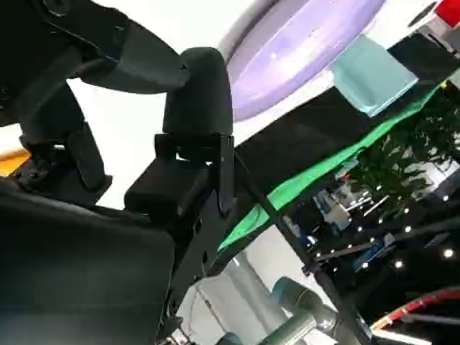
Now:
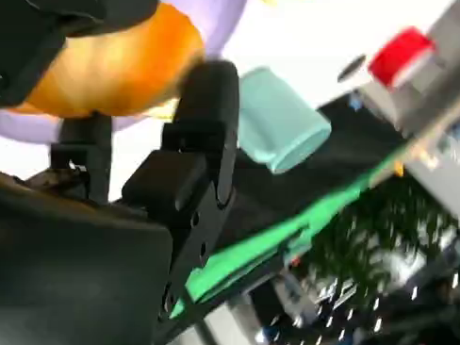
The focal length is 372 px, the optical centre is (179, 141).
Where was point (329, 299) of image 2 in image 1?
[359, 207]
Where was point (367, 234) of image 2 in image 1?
[402, 145]
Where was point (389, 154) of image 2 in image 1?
[442, 77]
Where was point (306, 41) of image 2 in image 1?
[395, 7]
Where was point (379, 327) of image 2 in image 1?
[410, 229]
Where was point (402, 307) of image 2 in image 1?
[433, 210]
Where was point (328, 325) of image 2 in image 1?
[359, 230]
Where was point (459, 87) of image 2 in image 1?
out of view
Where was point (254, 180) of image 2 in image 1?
[320, 111]
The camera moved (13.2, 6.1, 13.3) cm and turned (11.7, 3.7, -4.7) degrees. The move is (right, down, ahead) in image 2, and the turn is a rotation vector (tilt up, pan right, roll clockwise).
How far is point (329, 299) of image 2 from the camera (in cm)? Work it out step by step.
Match in image 1: (359, 207)
Lens distortion: small
Without the rotation = (359, 207) rotated by (-11.7, -3.7, 4.7) degrees = (331, 301)
Shift in x = 331 - 329 = 2 px, too small to triangulate
Estimated depth ~ 440.7 cm
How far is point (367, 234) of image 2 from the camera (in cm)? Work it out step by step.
Match in image 1: (402, 145)
Lens distortion: small
Without the rotation = (402, 145) rotated by (-11.7, -3.7, 4.7) degrees = (372, 238)
Shift in x = 372 - 367 = 5 px, too small to triangulate
Estimated depth ~ 400.4 cm
